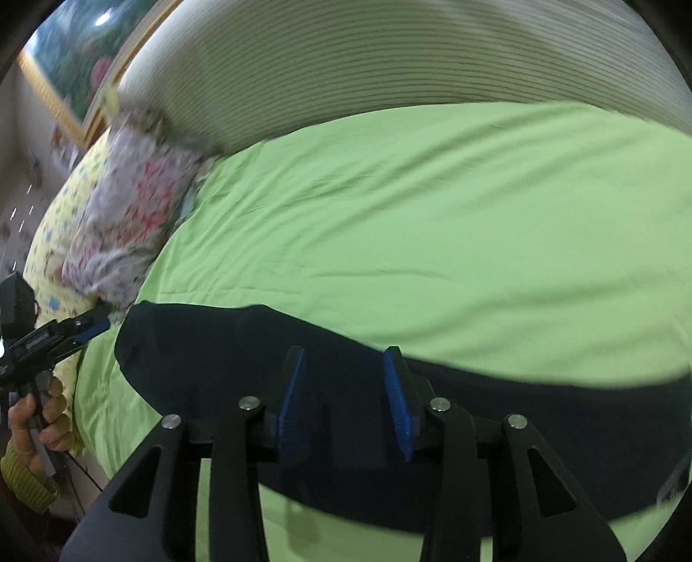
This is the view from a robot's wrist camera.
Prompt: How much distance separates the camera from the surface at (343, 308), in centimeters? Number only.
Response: 23.7

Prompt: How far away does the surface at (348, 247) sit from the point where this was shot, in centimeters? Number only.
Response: 26.3

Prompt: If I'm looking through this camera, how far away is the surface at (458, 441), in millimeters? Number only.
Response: 60

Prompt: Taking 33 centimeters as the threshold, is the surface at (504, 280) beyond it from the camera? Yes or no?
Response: No.

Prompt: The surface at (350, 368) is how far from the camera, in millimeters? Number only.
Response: 203

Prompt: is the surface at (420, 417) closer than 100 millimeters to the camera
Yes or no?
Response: Yes.

